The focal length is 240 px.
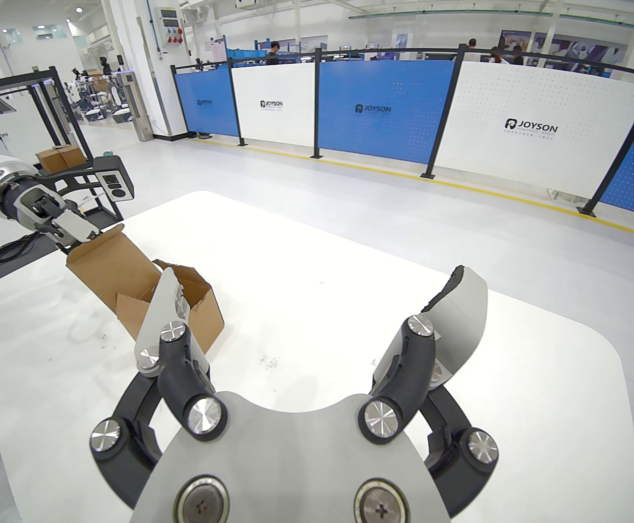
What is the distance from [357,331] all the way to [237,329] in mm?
179

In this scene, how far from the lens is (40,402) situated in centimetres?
28.6

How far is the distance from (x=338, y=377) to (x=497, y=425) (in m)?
0.185

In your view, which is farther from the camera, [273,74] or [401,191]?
[273,74]

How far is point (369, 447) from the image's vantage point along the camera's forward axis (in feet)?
0.178

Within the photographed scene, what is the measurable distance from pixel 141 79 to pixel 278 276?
4677mm

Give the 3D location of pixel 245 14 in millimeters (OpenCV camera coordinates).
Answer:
(-876, -4192, 3702)

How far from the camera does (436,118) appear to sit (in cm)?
206.4

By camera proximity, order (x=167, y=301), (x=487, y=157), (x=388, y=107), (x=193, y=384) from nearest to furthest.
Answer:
(x=193, y=384), (x=167, y=301), (x=487, y=157), (x=388, y=107)

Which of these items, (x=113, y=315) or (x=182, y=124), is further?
(x=182, y=124)

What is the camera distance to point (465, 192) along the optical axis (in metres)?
2.039

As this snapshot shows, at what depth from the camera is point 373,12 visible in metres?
3.012

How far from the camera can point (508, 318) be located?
34.3 centimetres

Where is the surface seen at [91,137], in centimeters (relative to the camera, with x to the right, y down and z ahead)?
(-348.1, -211.8, 385.7)

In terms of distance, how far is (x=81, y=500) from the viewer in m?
0.212

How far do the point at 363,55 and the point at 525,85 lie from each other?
153.0cm

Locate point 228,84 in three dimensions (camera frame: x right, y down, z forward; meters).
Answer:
(-0.928, -2.351, 3.046)

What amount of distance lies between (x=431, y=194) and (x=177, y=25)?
4.299 meters

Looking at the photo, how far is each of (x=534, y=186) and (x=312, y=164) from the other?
218.2 centimetres

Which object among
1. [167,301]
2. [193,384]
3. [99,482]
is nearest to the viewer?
[193,384]

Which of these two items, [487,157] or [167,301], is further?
[487,157]

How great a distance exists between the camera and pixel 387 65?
81.40 inches

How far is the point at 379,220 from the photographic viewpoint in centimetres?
176.5
